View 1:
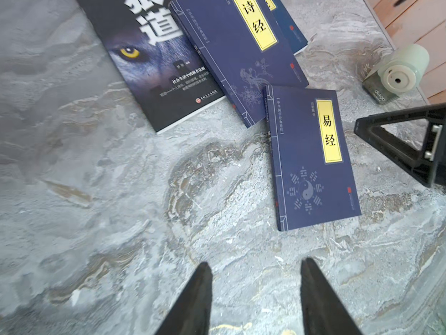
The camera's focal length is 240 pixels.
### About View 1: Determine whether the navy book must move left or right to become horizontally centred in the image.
left

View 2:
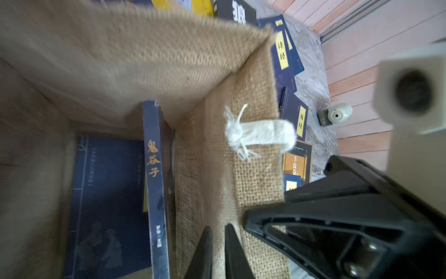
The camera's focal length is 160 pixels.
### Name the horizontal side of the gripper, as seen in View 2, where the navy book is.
left

